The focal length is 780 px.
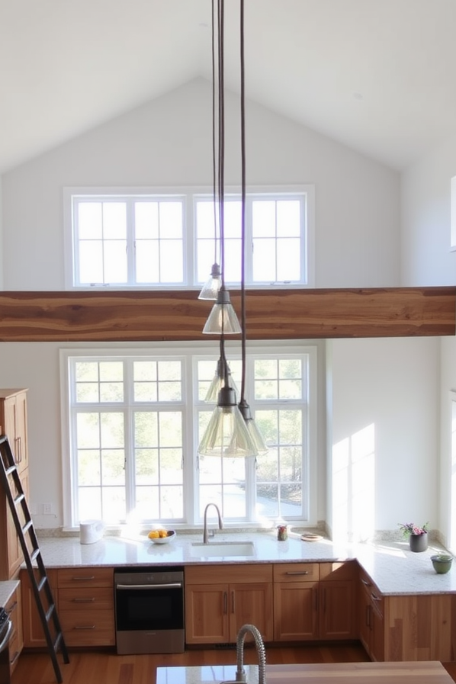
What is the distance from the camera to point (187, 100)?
7266 mm

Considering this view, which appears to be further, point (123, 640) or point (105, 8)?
point (123, 640)

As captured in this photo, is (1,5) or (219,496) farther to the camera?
(219,496)

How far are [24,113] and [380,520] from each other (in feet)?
14.3

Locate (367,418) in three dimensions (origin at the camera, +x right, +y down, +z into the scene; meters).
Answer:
(1.18, 0.65, 6.60)

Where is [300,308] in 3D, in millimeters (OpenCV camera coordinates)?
(543, -243, 5861)

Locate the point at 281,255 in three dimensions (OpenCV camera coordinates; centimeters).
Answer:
(50, -80, 735)

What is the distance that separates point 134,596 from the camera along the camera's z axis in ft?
19.9

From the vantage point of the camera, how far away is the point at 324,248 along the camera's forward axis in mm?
7331

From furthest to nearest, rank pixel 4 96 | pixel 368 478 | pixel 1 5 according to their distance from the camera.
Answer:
1. pixel 368 478
2. pixel 4 96
3. pixel 1 5

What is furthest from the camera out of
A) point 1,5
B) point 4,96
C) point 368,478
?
point 368,478

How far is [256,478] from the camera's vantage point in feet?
23.7

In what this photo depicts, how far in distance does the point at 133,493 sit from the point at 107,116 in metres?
3.40

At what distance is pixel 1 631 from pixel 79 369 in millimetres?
3022

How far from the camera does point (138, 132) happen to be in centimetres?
725

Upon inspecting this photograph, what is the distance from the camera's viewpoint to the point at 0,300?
5785mm

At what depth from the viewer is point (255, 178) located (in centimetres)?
734

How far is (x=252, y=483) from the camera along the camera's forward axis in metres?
7.20

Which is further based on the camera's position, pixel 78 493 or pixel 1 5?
pixel 78 493

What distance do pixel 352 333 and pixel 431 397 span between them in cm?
116

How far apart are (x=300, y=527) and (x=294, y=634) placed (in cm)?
119

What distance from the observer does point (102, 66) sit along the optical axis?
5.87 metres

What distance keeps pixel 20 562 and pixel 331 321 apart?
9.95 ft
